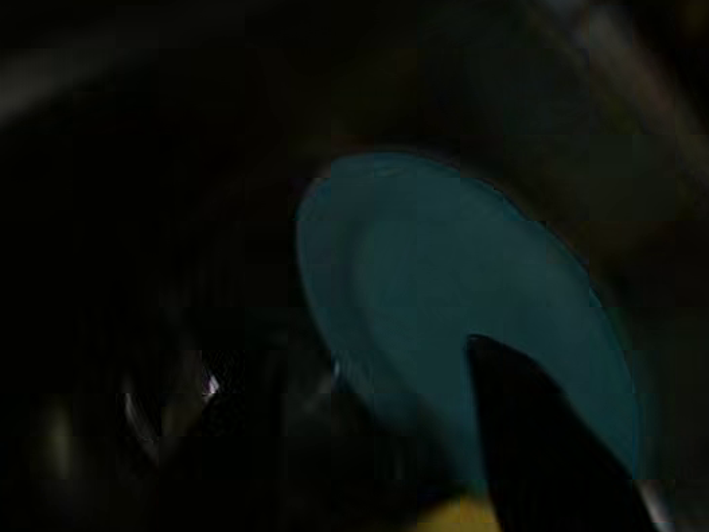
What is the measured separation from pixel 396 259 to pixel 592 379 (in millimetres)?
139

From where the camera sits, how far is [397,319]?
28.6cm

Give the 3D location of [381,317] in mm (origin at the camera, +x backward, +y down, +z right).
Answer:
(-286, 26, 13)

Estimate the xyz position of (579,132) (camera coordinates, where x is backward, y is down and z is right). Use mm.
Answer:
(-361, -86, 144)

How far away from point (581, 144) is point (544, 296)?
11.4 centimetres

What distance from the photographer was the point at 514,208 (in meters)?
0.331

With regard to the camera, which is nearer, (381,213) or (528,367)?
(528,367)

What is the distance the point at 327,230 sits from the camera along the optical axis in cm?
28.3

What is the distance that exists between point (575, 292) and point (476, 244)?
0.238 ft

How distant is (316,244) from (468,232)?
82mm

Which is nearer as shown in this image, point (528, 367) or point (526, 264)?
point (528, 367)

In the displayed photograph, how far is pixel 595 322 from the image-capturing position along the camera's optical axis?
1.074 feet

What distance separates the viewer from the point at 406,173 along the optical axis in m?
0.289

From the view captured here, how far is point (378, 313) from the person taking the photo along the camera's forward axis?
0.286 m

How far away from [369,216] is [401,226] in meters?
0.018

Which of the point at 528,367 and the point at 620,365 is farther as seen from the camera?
the point at 620,365

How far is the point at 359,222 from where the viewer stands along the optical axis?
0.288 meters

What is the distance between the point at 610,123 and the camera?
1.157 ft

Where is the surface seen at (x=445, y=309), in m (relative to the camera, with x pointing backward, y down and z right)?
(-0.288, 0.022, 0.047)

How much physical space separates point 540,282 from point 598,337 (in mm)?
51

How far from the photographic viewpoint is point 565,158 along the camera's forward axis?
372 mm
